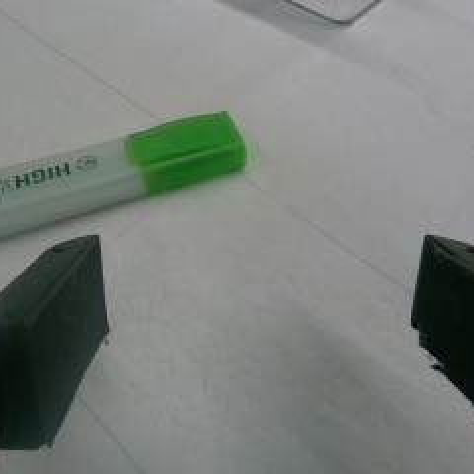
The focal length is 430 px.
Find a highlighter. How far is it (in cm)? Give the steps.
Pixel: (74, 182)
Edges: (62, 154), (78, 214)
Span in the image = sqrt((78 - 62)^2 + (214 - 154)^2) = 62 px
True span ≈ 2.3 cm
Depth = focal length * true span / span in the image = 430 * 2.3 / 62 = 16.0 cm
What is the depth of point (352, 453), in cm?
11.8
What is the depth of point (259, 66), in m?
0.205
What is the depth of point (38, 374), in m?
0.068
